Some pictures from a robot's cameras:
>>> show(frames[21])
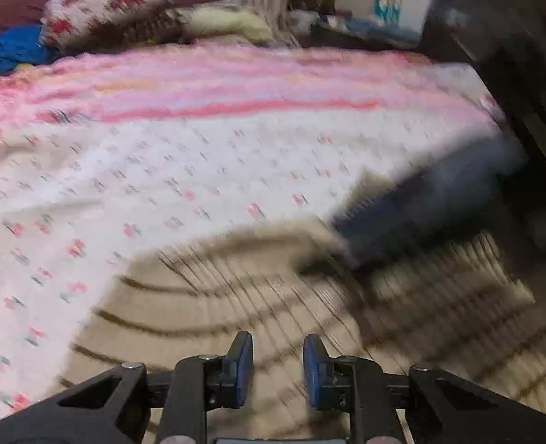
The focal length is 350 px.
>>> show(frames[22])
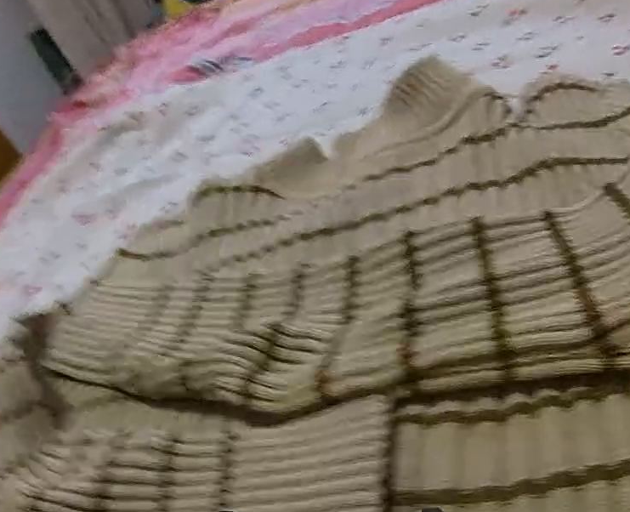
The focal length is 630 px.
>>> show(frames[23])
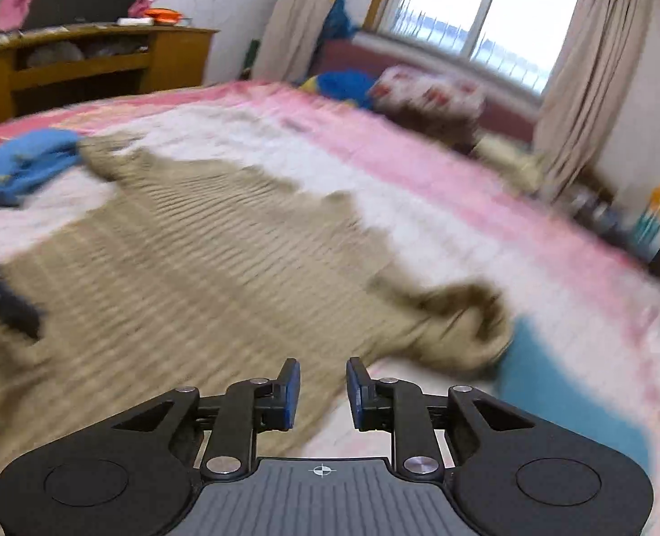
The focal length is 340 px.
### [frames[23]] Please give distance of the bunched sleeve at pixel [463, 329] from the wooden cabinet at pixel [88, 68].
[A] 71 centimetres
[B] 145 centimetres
B

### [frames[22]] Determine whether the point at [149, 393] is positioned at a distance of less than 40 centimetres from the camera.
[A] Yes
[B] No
A

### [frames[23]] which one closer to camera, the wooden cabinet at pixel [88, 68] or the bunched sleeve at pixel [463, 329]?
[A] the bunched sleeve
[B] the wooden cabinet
A

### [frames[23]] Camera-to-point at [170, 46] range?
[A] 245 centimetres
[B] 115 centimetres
B

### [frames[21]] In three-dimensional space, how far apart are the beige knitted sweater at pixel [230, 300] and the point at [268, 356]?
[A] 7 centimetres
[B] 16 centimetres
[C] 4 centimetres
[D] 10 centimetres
C

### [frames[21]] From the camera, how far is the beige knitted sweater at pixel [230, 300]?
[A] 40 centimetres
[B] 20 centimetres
B

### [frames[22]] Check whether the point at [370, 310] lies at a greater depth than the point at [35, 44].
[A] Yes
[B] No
B

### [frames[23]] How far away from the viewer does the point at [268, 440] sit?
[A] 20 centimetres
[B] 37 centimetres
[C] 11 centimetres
A

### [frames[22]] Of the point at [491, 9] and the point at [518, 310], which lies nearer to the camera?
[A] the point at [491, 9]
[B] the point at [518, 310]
B

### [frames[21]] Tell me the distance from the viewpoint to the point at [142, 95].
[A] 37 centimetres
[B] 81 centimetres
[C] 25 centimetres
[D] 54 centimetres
D

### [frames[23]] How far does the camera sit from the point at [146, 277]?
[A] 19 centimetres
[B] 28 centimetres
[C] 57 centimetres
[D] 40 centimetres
B

